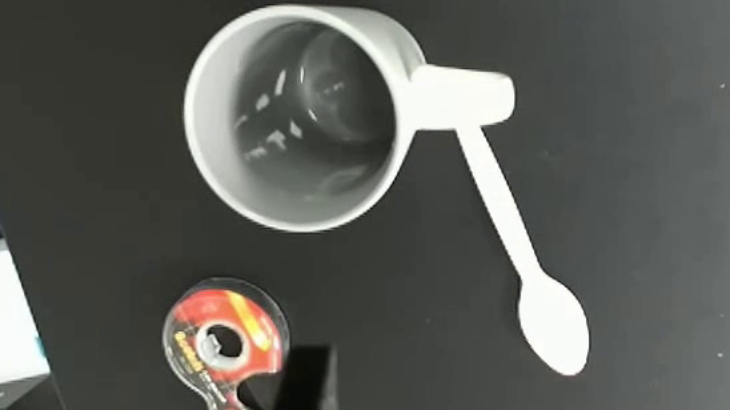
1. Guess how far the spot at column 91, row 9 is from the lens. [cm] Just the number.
50.8
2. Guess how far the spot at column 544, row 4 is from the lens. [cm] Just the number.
46.2
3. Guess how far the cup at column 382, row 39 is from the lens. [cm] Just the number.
38.7
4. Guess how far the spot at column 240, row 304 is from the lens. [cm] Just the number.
51.4
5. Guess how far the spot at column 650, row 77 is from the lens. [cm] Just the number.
46.0
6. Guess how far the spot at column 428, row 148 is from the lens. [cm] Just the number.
49.1
